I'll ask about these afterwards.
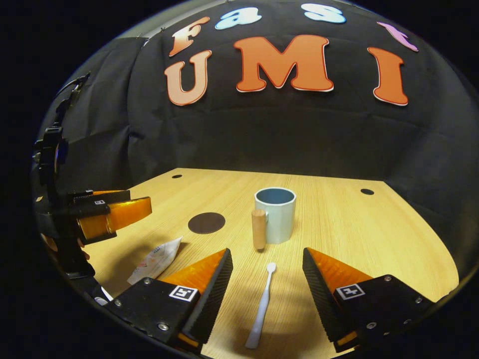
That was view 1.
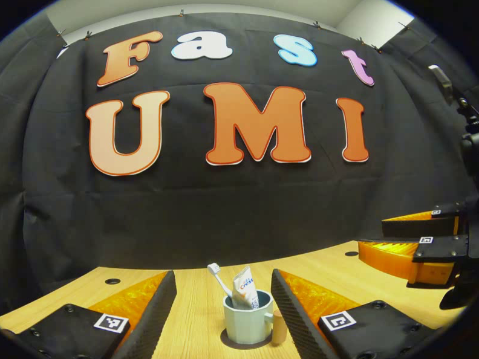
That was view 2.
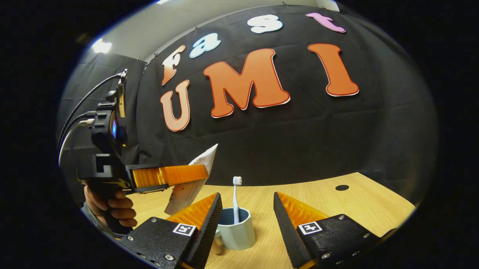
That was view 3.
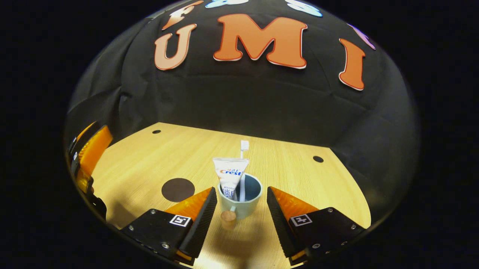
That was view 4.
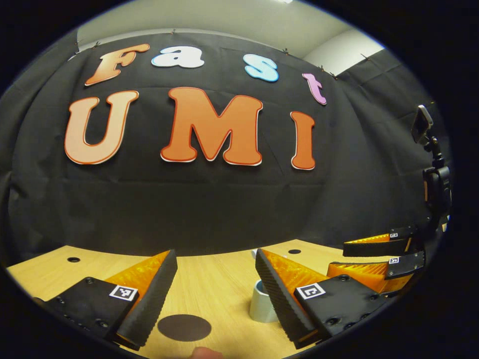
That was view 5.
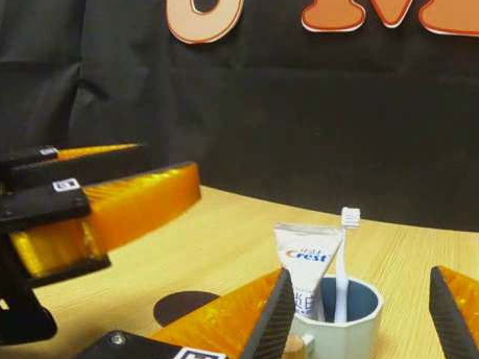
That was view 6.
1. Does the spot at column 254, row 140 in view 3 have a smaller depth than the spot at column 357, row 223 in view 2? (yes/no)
Yes.
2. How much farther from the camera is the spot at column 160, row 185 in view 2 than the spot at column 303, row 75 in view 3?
19.7 centimeters.
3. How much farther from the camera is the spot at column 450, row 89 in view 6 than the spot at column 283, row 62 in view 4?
8.4 centimeters.
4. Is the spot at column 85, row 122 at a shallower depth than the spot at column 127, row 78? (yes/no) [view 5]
Yes.
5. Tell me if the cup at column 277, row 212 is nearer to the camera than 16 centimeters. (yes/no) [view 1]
No.
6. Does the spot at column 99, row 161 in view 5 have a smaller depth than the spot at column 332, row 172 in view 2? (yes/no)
Yes.
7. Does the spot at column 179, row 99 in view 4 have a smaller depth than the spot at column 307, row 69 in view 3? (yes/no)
No.
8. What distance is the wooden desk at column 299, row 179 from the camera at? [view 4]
31.0 centimeters.
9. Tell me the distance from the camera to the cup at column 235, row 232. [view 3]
15.3 centimeters.
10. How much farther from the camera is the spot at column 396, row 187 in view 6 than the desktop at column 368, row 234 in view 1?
34.0 centimeters.
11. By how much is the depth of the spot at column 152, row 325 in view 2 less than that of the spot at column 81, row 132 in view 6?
87.8 centimeters.
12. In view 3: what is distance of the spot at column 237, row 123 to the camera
57.7 centimeters.
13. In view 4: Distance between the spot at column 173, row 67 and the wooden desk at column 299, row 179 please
77.9 centimeters.
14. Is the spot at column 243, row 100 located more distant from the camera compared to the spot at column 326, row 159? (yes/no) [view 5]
No.
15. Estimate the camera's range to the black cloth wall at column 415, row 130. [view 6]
49.8 centimeters.
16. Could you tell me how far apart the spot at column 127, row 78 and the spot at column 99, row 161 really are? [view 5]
42.4 centimeters.
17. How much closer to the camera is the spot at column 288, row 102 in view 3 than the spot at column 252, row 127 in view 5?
16.1 centimeters.
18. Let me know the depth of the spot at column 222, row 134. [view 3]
61.9 centimeters.
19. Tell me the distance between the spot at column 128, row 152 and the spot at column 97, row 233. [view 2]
37.9 centimeters.
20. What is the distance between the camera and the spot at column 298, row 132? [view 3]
48.2 centimeters.
